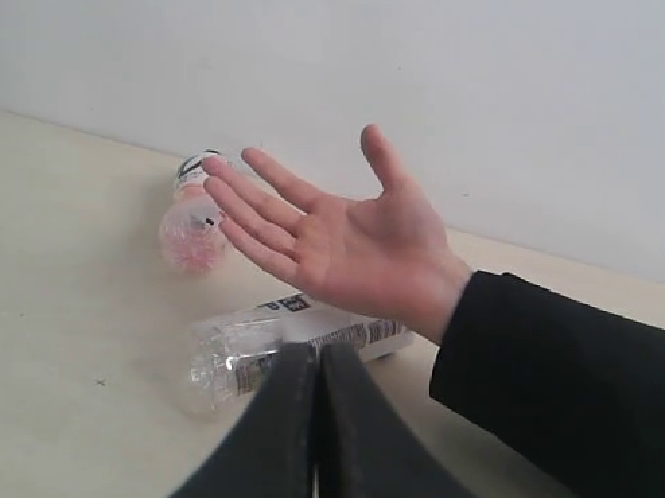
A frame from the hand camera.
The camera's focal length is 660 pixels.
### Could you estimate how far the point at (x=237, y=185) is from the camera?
Approximately 17.7 in.

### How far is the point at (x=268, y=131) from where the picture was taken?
Approximately 29.9 in.

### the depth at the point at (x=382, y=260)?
Approximately 15.4 in.

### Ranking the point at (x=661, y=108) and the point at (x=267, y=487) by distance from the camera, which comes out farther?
The point at (x=661, y=108).

